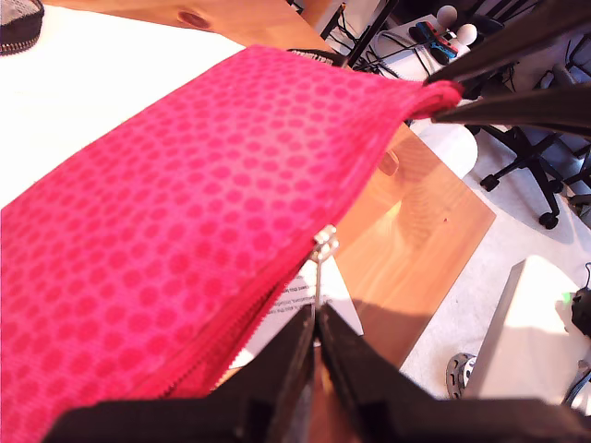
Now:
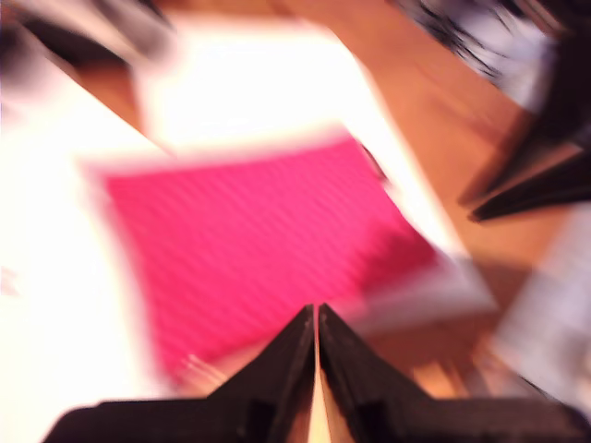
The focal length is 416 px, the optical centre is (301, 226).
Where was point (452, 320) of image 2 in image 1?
hidden
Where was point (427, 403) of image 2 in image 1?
on the gripper
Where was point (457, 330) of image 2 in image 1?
hidden
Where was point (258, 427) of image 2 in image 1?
on the gripper
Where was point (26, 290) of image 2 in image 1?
out of view
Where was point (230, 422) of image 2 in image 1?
on the gripper
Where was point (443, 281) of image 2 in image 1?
hidden
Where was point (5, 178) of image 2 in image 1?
out of view
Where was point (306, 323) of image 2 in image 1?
on the gripper
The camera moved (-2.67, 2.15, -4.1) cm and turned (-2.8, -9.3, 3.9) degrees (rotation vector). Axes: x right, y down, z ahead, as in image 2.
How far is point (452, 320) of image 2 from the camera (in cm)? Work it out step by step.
Match in image 1: hidden, so can't triangulate
Depth ~ 30.6 cm
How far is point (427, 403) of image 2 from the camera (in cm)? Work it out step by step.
Match in image 1: it moves with the camera, so can't triangulate
Depth ~ 5.7 cm
